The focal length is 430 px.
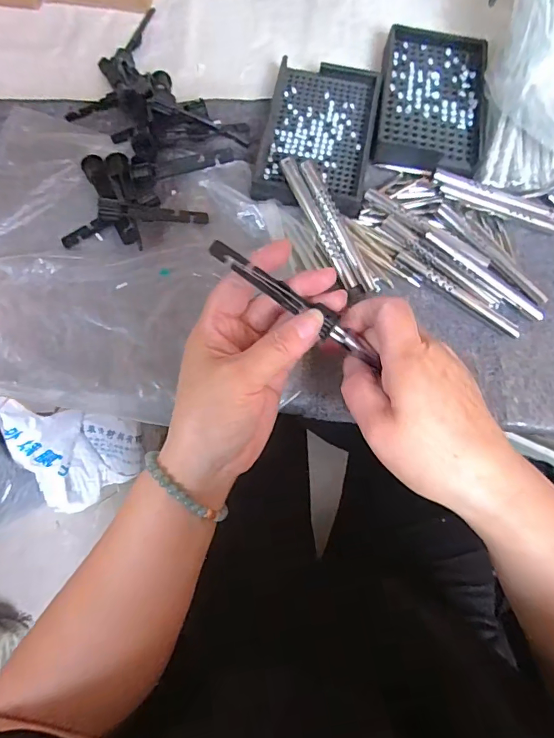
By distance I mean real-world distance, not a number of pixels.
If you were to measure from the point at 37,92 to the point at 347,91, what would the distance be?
0.903 ft

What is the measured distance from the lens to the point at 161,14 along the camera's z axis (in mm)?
421

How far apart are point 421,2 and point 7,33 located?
40.0 cm

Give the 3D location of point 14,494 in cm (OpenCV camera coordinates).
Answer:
(-46.9, 22.5, 77.6)

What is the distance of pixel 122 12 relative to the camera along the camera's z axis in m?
0.419

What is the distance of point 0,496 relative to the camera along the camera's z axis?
2.450 feet

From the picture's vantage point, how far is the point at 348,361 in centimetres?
26.8

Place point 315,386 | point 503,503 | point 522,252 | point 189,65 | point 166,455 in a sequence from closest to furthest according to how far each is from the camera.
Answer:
point 503,503, point 166,455, point 315,386, point 522,252, point 189,65

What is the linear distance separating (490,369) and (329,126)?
0.244 metres

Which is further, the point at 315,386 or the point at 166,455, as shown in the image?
the point at 315,386

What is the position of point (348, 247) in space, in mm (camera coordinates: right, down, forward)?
(55, -94, 336)

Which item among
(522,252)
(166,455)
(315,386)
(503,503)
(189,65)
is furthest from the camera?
(189,65)

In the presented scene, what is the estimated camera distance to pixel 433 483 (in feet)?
0.716

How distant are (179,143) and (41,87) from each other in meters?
0.141

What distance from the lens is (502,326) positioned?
0.335 metres

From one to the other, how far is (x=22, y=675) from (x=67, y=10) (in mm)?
546

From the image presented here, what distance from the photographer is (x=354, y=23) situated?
0.422m

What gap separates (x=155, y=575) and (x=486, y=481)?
182mm

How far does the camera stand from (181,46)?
414mm

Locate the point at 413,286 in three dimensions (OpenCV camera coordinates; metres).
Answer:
(0.109, -0.066, 0.346)

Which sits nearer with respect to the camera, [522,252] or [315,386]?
[315,386]

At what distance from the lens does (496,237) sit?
36.0 centimetres

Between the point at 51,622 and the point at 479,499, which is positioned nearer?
the point at 479,499
